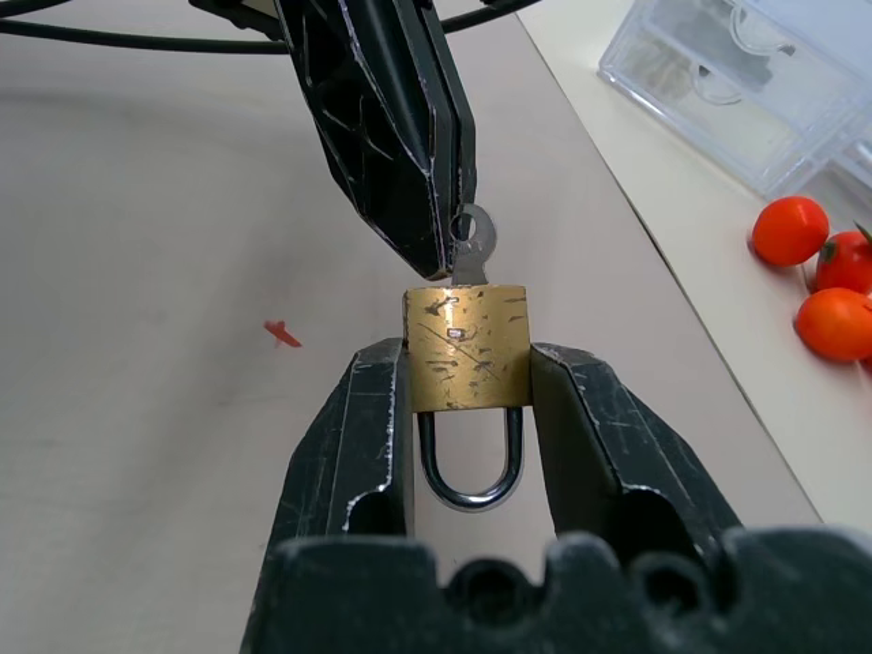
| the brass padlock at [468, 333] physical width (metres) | 0.022 |
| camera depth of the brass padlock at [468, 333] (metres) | 0.097 |
